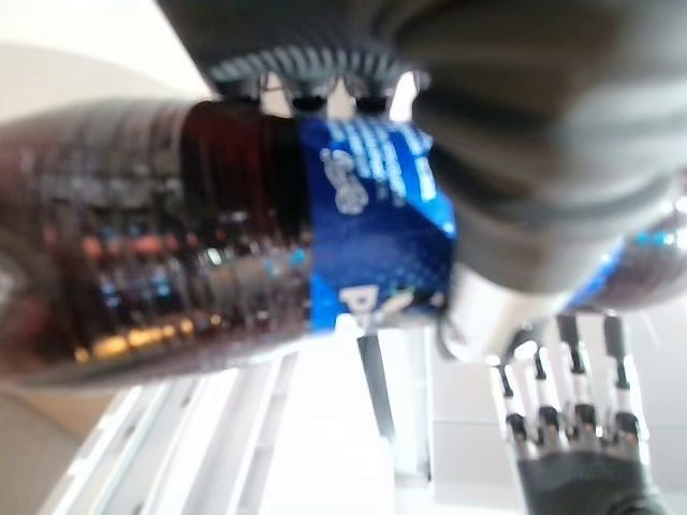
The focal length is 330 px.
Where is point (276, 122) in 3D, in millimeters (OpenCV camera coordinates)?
(-18, -37, 81)

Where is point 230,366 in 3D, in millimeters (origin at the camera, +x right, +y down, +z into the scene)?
(-31, 23, 87)

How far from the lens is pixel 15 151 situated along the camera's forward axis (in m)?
0.066

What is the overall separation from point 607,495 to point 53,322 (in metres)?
0.282

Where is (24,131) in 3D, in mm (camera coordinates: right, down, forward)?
(-67, -30, 68)

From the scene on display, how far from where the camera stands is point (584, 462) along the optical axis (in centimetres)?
21.9

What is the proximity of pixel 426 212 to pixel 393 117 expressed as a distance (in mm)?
28

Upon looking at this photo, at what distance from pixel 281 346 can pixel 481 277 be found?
5.1 cm

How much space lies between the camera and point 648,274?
0.108 metres

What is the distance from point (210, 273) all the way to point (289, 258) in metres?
0.016

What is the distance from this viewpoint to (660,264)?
0.351 feet

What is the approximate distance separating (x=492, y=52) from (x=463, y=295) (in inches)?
1.95

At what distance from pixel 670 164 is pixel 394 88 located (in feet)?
0.215

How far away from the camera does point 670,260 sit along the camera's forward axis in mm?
107

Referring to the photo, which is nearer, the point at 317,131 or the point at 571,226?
the point at 571,226

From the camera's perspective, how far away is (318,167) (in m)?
0.079

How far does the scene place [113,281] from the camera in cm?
6.6

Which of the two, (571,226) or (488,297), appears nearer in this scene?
(571,226)

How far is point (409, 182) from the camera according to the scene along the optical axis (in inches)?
3.22

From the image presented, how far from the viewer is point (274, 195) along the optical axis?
7.4 centimetres

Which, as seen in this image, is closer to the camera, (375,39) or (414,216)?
(375,39)
